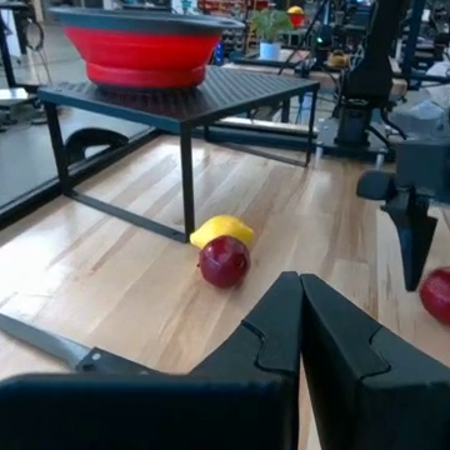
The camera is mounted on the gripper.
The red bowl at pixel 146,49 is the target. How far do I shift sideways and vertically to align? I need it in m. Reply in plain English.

0.130 m left and 0.087 m up, then it's aligned.

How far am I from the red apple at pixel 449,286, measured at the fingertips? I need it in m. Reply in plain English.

It's 0.285 m.

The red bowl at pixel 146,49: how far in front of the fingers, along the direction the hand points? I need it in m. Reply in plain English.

Roughly 0.358 m ahead of the tips.

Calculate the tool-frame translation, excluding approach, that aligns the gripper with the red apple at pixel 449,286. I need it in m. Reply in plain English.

The sideways and vertical offset from the gripper's axis to the red apple at pixel 449,286 is 0.152 m right and 0.111 m down.

